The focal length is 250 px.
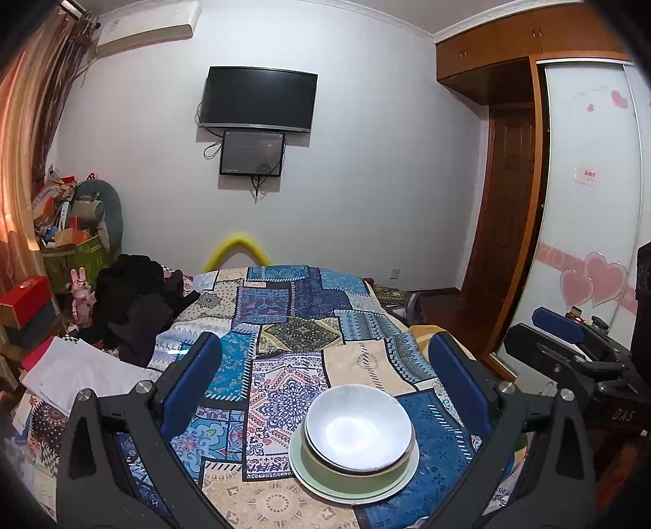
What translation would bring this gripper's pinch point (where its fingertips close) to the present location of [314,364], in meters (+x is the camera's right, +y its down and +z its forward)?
(-0.026, 0.193, 0.401)

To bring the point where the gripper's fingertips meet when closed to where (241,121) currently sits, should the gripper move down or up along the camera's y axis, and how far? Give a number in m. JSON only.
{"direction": "up", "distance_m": 0.912}

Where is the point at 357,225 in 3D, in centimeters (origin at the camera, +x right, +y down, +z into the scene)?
(23.1, -28.1, 185.4)

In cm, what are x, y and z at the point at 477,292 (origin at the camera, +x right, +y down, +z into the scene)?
(146.3, 28.7, 209.5)

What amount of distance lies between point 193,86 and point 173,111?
0.211 m

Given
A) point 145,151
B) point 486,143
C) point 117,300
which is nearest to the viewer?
point 117,300

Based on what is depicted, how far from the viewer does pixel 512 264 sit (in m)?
1.707

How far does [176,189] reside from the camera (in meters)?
1.383

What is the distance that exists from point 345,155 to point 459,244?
1.460 meters

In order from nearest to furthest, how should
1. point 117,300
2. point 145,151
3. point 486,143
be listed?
point 117,300 < point 145,151 < point 486,143

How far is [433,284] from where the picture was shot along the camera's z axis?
2.318 meters

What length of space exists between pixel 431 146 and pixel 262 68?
1455 millimetres

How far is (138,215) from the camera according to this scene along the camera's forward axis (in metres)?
1.334

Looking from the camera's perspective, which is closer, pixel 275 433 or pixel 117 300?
pixel 275 433

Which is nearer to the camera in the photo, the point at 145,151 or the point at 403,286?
the point at 145,151

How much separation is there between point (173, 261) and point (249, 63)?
4.834ft

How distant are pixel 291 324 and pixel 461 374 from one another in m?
0.646

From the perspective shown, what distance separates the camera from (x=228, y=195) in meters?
1.509

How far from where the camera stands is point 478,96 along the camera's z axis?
1.625m

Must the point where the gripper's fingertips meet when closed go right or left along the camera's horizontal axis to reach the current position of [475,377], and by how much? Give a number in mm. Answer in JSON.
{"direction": "right", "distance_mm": 59}

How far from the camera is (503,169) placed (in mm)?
1743

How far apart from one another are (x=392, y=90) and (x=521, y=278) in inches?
63.44

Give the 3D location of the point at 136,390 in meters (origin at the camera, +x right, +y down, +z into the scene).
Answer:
(-0.068, 0.046, 0.062)

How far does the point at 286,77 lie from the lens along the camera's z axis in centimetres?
127.9

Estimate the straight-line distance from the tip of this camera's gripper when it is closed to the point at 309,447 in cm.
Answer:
22.1

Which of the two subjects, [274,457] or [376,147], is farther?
[376,147]

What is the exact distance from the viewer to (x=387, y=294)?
1777mm
